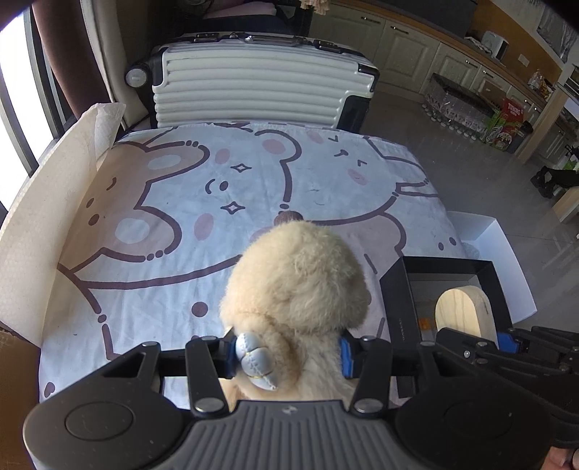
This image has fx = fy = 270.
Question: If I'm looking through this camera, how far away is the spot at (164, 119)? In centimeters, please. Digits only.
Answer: 49.7

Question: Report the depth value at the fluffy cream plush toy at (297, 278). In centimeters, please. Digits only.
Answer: 11.7

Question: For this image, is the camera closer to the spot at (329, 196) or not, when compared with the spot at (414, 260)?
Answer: No.

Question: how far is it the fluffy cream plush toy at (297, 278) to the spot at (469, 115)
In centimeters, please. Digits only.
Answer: 162.4

